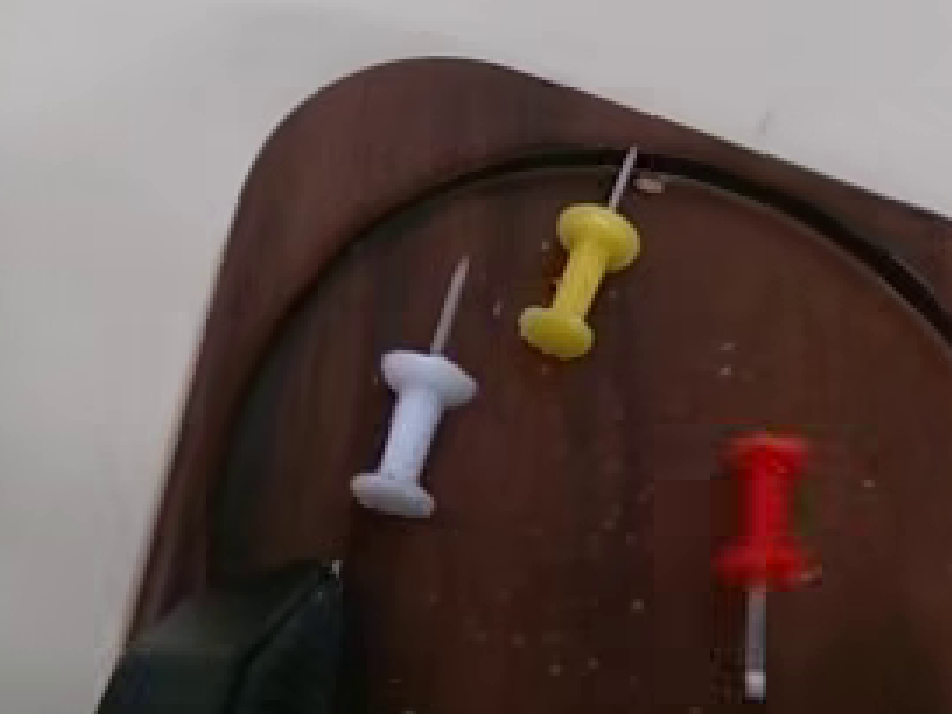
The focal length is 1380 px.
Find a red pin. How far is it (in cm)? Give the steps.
Pixel: (764, 558)
Endpoints: (763, 435), (763, 698)
Apparent size = 698 - 435 = 263 px
Real size ≈ 2.5 cm
Depth = focal length * real size / apparent size = 1380 * 2.5 / 263 = 13.1 cm
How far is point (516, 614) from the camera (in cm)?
11.9
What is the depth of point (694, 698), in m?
0.121
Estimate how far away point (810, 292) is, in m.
0.139
